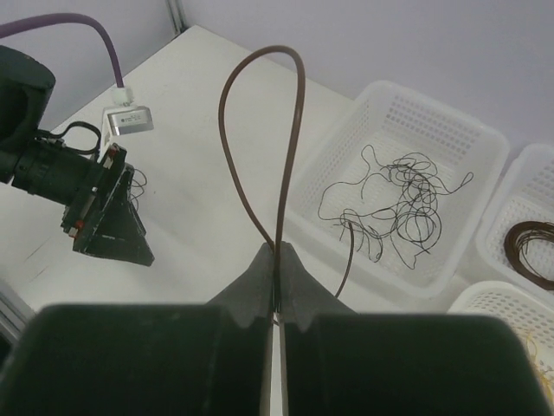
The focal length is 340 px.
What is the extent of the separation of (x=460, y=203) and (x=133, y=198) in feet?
1.951

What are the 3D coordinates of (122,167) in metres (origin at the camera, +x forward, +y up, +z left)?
(0.343, 0.043, 0.159)

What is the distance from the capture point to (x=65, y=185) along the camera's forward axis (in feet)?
1.073

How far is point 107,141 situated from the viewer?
359mm

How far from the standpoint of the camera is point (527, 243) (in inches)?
22.84

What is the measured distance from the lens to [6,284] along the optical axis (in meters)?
0.557

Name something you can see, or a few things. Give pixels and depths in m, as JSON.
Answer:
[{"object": "dark brown coil", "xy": [530, 251], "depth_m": 0.576}]

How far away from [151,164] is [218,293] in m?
0.304

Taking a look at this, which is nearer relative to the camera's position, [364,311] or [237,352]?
[237,352]

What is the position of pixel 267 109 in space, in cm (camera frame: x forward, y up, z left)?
(75.3, 22.5, 2.3)

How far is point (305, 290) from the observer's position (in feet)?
0.286

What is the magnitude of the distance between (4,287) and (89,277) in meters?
0.140

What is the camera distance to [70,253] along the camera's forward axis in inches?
22.97

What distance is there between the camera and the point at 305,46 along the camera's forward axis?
2.403 ft

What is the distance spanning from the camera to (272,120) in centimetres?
73.8

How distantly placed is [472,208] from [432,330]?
1.852 ft

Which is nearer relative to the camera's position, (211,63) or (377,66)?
(377,66)

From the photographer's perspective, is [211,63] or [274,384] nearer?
[274,384]
